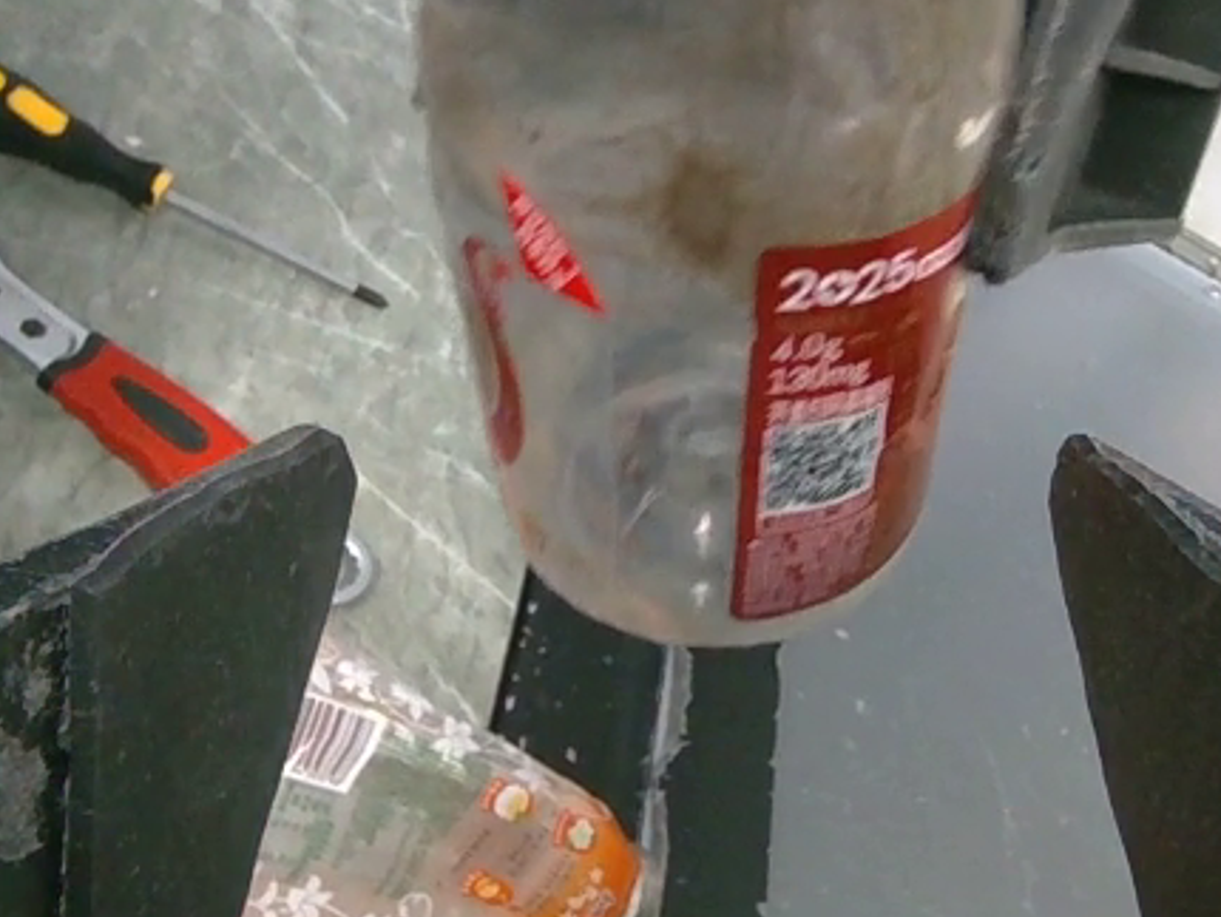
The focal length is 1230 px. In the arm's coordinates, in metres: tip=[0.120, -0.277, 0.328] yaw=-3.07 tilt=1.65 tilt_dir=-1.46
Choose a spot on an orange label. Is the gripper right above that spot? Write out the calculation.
Orange label: pixel (858, 299)
Going straight down, the gripper lands at: (693, 458)
Gap right in the picture ≈ -0.005 m, after correcting for the viewing angle (in raw pixels, the point is right of the landing spot)
Gap up in the picture ≈ -0.015 m, after correcting for the viewing angle (in raw pixels, the point is above the landing spot)
Picture right, in the arm's axes = (cos(yaw), sin(yaw)) = (cos(-3.07), sin(-3.07)) = (-0.997, -0.072)
Picture up, in the arm's axes = (-sin(yaw), cos(yaw)) = (0.072, -0.997)
Move = gap right × picture right + gap up × picture up = -0.005 × (-0.997, -0.072) + (-0.015) × (0.072, -0.997) = (0.004, 0.015) m
Target = tip + move = (0.120, -0.277) + (0.004, 0.015) = (0.124, -0.262) m
Length of the move = √(0.004² + 0.015²) = 0.016 m
Lined up (within 0.02 m)? 0.016 < 0.02, so yes
